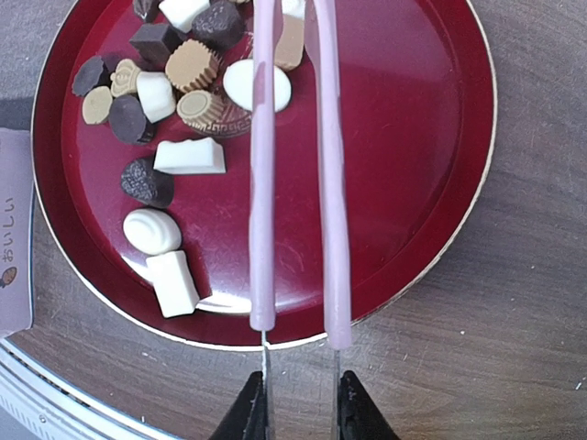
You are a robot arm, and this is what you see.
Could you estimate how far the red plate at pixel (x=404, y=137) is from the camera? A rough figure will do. ~16 centimetres
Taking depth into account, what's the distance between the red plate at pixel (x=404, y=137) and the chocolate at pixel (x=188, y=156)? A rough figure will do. ~12 centimetres
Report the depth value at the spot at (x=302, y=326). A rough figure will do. ~16 centimetres
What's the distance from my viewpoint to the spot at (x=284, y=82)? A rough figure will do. ~15 centimetres
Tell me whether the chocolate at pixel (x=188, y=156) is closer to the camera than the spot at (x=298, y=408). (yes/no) yes
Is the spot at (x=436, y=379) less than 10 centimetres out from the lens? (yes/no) no
